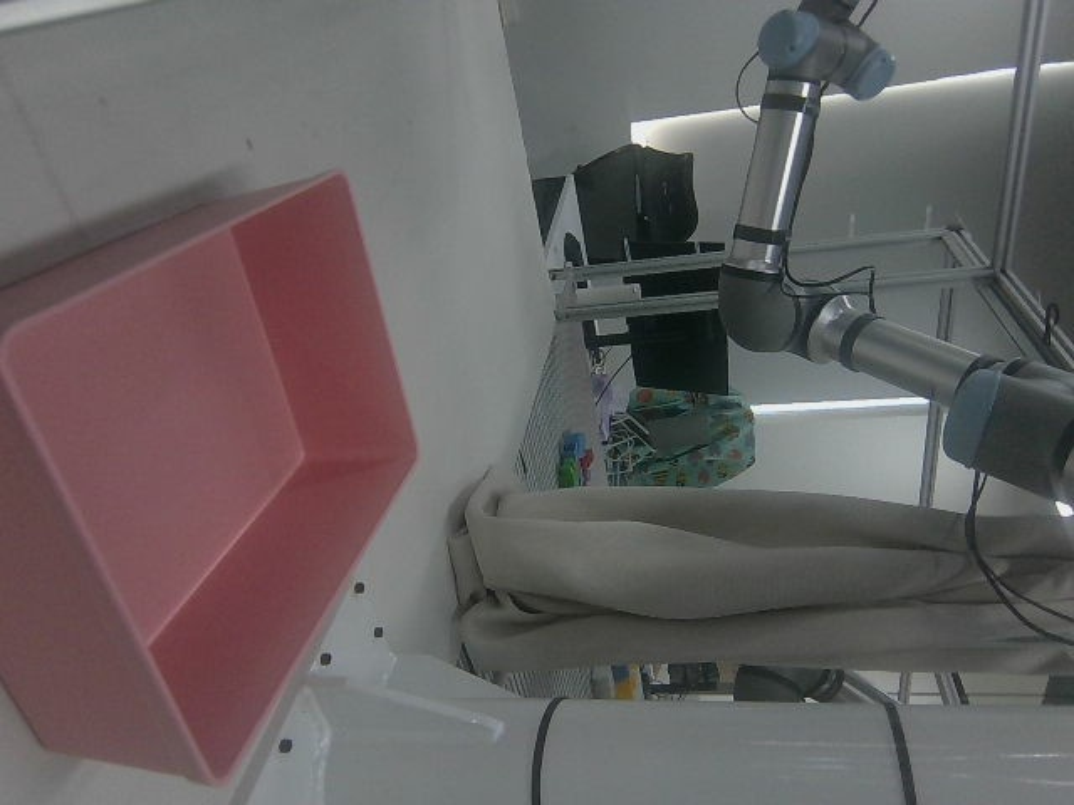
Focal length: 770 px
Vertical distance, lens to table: 34.6cm
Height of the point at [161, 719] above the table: 9.1cm
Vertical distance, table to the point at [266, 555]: 3.4cm
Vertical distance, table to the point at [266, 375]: 0.0cm
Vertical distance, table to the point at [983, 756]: 50.7cm
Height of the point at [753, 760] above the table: 35.3cm
